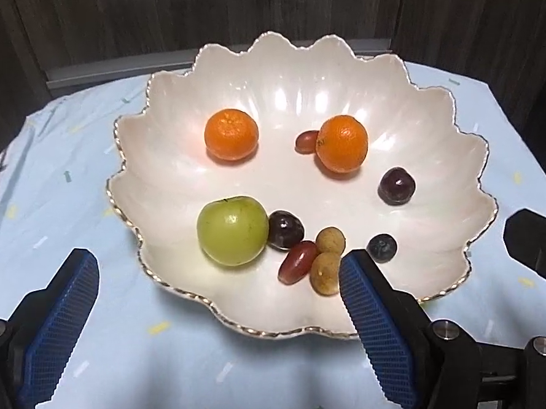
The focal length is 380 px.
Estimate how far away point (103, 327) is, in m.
0.234
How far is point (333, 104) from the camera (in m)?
0.345
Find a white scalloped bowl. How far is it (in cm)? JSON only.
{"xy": [289, 88], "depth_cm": 35.2}
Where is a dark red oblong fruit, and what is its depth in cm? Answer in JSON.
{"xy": [296, 264], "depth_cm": 24.0}
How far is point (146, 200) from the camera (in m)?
0.261
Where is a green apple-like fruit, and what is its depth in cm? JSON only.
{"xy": [231, 226], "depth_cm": 23.5}
